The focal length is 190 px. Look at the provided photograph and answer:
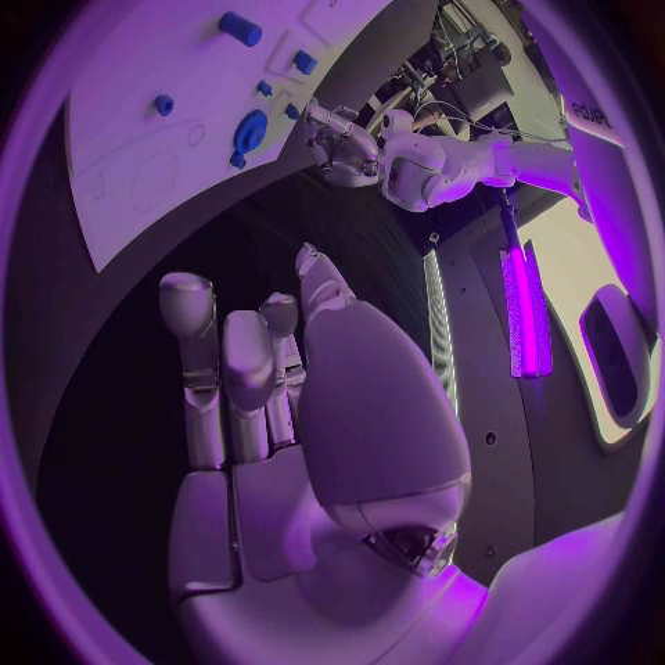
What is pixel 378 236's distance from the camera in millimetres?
1689

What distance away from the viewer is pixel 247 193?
1.237 feet

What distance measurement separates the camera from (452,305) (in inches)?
68.73

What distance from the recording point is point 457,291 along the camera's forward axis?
5.813 feet

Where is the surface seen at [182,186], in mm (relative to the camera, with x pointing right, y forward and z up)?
(-189, 169, 152)

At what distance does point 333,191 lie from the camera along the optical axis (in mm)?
1368

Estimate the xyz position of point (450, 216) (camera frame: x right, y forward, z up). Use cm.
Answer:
(177.0, 213.7, 133.5)

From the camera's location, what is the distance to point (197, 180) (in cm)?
18.9

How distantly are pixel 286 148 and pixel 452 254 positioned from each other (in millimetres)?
2538

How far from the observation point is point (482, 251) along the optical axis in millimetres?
1702

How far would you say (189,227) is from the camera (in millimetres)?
256

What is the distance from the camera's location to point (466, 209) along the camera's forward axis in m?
2.021

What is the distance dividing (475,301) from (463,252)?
0.764 meters

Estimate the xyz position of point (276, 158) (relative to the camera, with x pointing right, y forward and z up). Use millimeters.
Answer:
(-118, 350, 322)

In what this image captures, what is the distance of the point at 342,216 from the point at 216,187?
1255 mm

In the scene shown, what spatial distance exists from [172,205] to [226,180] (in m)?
0.132

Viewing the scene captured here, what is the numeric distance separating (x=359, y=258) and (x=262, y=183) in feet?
3.385
